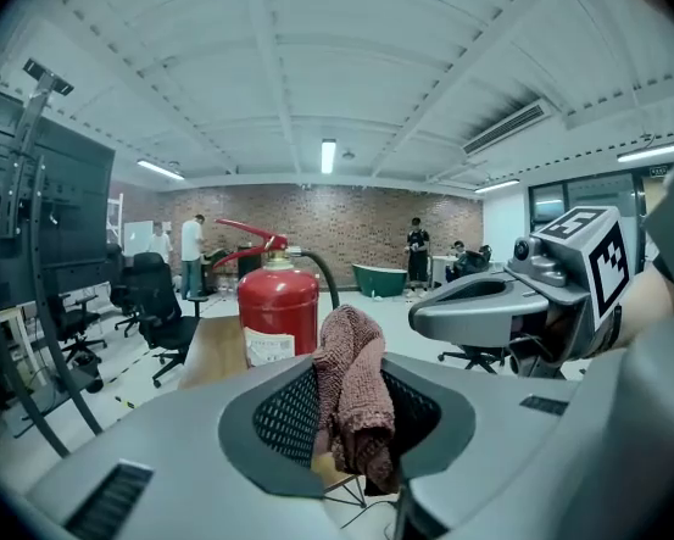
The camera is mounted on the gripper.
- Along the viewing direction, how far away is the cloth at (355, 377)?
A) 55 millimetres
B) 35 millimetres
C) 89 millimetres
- C
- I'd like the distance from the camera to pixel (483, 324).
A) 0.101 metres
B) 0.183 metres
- A
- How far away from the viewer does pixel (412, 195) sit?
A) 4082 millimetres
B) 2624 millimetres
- A
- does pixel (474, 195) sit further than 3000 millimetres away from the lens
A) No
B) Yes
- B
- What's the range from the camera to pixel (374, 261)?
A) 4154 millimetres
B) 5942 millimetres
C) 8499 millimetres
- A
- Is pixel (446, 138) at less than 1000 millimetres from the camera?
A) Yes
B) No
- B
